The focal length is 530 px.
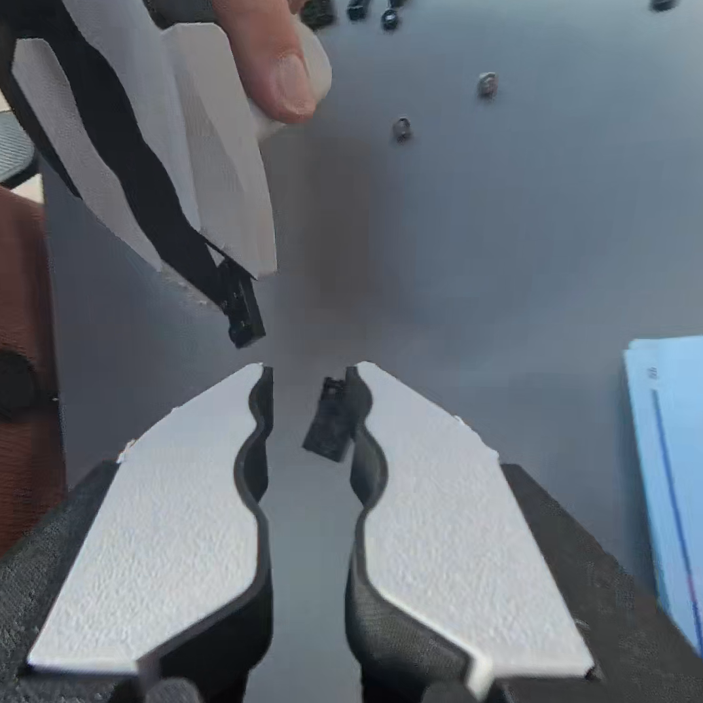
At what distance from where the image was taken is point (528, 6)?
248 mm

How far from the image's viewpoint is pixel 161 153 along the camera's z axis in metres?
0.127

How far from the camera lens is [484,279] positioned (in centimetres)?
21.5

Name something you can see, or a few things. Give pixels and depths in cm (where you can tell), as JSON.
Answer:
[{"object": "small flat black plate", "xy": [332, 419]}, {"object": "brick", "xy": [242, 310], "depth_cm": 14.3}]

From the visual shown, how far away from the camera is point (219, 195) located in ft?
0.417

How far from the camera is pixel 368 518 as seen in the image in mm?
81

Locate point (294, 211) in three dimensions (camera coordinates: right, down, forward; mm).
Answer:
(-28, -61, 246)

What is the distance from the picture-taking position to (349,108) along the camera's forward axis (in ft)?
0.838

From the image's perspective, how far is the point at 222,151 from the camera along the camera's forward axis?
0.403ft

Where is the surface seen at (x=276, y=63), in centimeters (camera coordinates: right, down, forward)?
(-1.9, -6.6, 13.2)

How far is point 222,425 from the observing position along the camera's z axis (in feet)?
0.329
